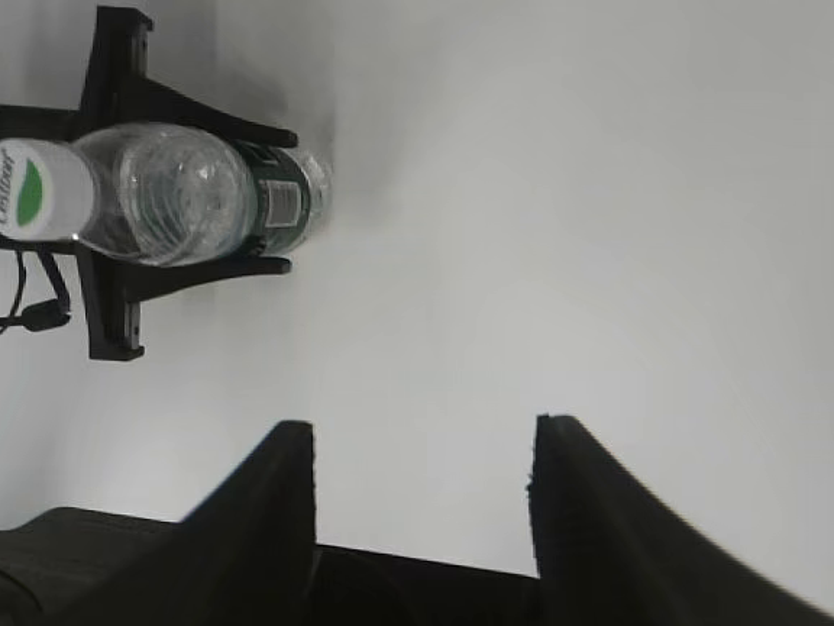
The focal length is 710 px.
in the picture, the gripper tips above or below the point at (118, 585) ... above
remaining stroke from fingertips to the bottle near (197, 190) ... 0.184 m
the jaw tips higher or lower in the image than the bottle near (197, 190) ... lower
